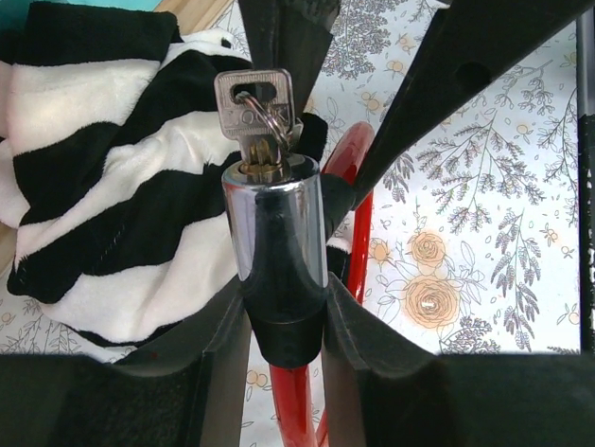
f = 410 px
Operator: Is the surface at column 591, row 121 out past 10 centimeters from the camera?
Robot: yes
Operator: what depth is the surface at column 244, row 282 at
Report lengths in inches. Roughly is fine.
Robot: That's 4 inches.
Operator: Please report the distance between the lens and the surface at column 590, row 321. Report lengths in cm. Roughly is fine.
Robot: Roughly 30 centimeters from the viewpoint.
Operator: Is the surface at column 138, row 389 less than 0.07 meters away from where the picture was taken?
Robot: yes
